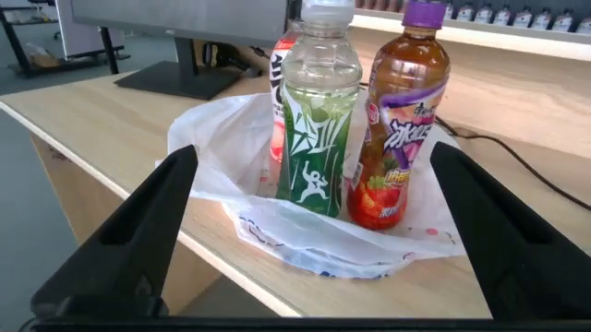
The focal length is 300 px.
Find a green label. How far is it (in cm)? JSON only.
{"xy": [317, 111], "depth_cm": 22.1}
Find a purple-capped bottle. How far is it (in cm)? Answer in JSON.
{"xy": [411, 63], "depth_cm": 21.7}
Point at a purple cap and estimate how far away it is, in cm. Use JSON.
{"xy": [423, 13], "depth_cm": 21.2}
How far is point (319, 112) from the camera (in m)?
0.222
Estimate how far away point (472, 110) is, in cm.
54.1
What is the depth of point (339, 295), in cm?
25.0
